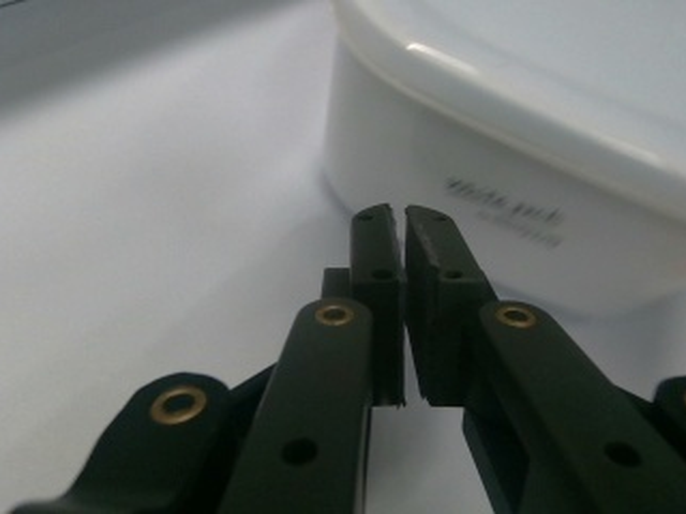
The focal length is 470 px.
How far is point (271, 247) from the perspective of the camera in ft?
0.43

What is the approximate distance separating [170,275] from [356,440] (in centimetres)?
8.5

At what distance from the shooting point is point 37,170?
0.13m

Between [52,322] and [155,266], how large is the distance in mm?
26

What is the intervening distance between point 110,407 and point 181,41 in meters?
0.12

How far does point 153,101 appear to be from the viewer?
0.495ft

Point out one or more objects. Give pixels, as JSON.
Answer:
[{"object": "white box", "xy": [511, 202]}]

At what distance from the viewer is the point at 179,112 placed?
0.493 ft

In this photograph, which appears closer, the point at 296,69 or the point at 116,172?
the point at 116,172

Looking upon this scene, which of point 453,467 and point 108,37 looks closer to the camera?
point 453,467

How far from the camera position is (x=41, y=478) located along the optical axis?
9.7 cm

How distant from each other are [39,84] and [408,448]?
15.2cm

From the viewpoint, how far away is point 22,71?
0.487 feet

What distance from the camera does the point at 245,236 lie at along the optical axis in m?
0.13

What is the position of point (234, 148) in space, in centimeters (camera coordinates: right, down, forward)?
(-3.3, -3.4, 14.7)

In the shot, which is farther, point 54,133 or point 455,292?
point 54,133

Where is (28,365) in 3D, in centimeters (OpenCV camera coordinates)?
(-7.0, 2.4, 10.7)

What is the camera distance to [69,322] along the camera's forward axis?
0.371 feet
